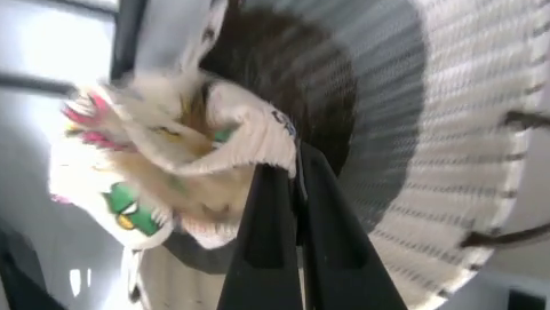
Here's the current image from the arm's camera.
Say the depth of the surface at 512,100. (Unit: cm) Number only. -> 38.8
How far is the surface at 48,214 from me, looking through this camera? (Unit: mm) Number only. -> 588
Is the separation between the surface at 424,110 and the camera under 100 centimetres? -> Yes
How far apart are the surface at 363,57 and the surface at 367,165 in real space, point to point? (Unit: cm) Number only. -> 19.1
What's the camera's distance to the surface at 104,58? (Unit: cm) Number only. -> 62.2
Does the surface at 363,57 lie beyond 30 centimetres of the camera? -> Yes
